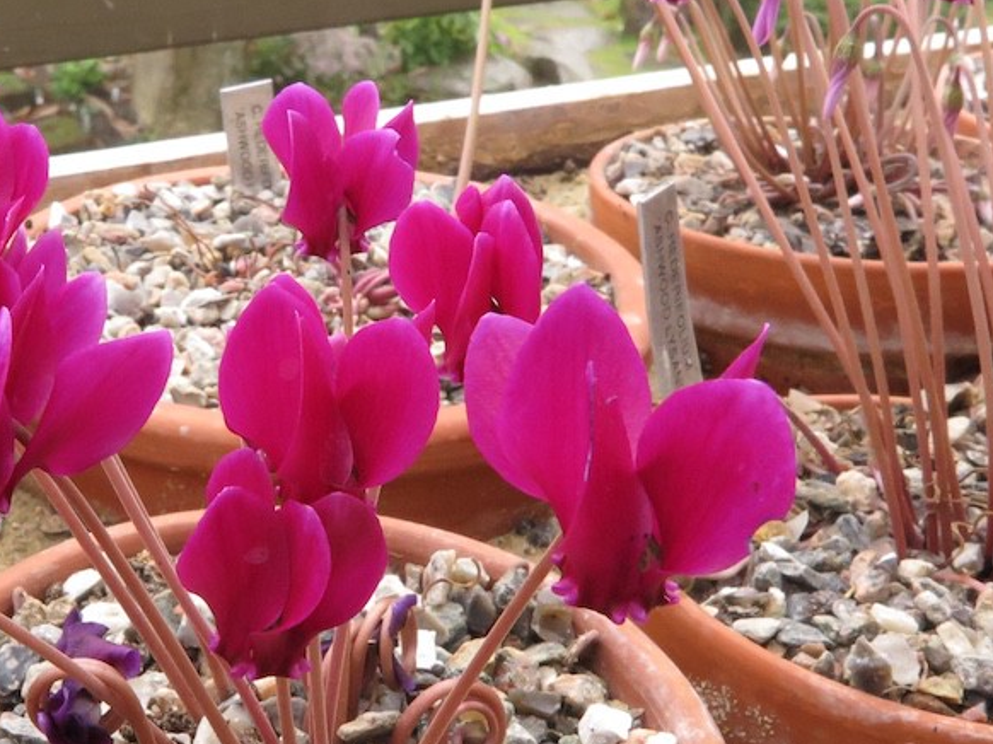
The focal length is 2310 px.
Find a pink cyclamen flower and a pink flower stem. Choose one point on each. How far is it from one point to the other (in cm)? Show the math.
Pink cyclamen flower: pixel (627, 453), depth ≈ 42.5 cm
Pink flower stem: pixel (169, 642), depth ≈ 53.5 cm
Gap across the image ≈ 9.9 cm
Depth gap = 53.5 − 42.5 = 11.0 cm
Straight-line distance = √(gap across the image² + depth gap²) = √(9.9² + 11.0²) = 14.8 cm
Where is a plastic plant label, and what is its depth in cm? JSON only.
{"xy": [666, 294], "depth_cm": 72.2}
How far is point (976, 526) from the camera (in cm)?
72.8
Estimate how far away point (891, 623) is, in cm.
67.7
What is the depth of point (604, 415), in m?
0.423
